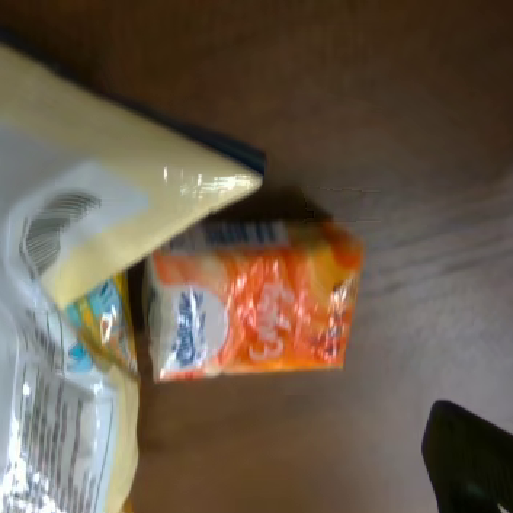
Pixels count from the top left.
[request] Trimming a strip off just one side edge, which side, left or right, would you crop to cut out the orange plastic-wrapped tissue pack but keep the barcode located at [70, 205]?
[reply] right
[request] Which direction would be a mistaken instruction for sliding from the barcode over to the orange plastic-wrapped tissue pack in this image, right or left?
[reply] left
